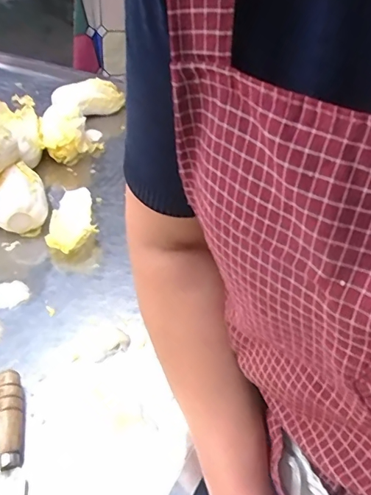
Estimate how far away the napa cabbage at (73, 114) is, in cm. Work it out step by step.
Edges: (74, 82), (74, 163)
True span ≈ 15.3 cm
Apparent span = 163 − 82 = 81 px
Focal length ≈ 460 px
Distance = focal length × true span / apparent span = 460 × 15.3 / 81 = 86.9 cm
